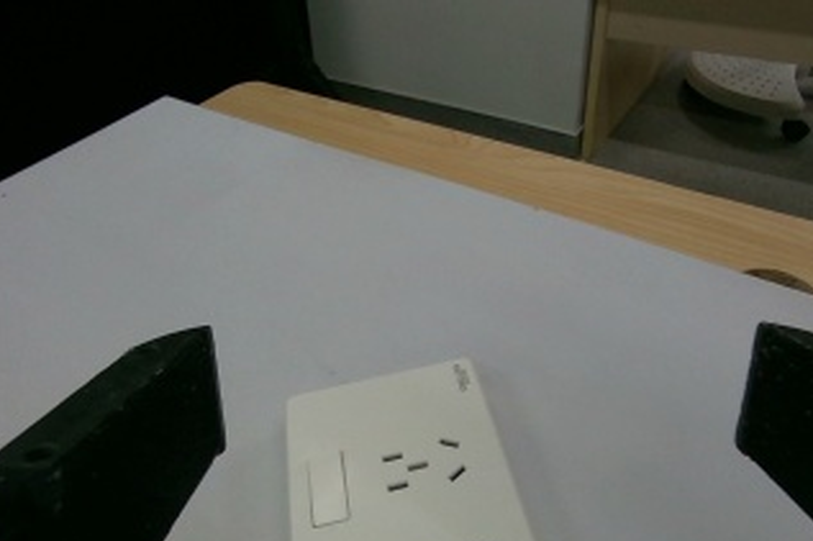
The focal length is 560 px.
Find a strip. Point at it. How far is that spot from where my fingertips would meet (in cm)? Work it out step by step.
Where the fingertips would meet: pixel (474, 339), depth ~ 11.2 cm
Strip: pixel (421, 511), depth ~ 20.4 cm
Ahead = object depth - fingertip depth = 20.4 - 11.2 = 9.2 cm
Right of the fingertips ~ -1.2 cm
Down from the fingertips ~ 6.8 cm
Straight-line distance = sqrt(ahead**2 + right**2 + down**2) = sqrt(9.2**2 + (-1.2)**2 + 6.8**2) = 11.5 cm
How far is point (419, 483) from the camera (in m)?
0.212
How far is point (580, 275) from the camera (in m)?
0.321
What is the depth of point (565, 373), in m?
0.274
